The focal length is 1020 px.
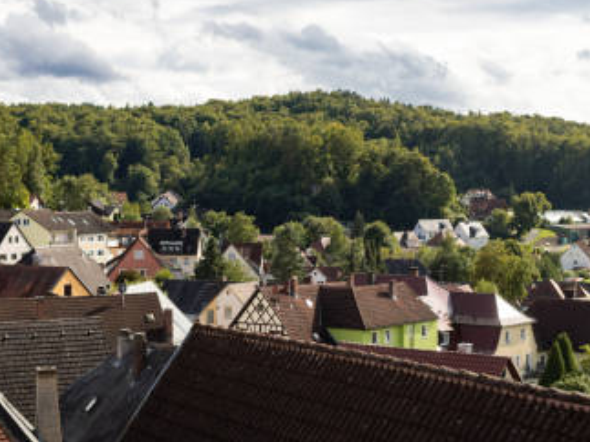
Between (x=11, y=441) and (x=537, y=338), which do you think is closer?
(x=11, y=441)

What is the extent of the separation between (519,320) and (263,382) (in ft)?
175

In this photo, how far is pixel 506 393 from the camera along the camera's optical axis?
9.52 m

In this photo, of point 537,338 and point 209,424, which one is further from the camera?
point 537,338

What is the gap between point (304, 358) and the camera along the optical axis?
11680 mm

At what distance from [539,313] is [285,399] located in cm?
5915

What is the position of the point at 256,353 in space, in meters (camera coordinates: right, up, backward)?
(-0.46, -1.61, -12.33)

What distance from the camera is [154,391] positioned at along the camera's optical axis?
517 inches

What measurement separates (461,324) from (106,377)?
140 ft

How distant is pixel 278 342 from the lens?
12292mm

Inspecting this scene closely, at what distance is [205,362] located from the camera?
1290 centimetres

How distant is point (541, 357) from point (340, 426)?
5738 centimetres

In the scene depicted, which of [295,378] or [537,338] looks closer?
[295,378]

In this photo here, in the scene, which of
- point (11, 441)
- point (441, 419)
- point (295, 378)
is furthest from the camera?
point (11, 441)

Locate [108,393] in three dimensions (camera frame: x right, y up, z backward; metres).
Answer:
(-4.33, -4.02, -23.69)

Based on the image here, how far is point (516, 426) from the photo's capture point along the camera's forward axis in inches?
360

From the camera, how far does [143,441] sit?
1261 centimetres

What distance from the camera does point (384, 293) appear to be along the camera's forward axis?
184 feet

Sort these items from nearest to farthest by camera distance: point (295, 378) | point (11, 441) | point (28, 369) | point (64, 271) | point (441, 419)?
point (441, 419), point (295, 378), point (11, 441), point (28, 369), point (64, 271)

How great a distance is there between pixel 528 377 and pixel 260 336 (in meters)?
51.4

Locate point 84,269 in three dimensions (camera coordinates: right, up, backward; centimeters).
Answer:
(-1382, -319, -6697)

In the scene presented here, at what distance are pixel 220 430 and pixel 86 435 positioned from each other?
11830mm

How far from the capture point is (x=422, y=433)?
32.1 feet
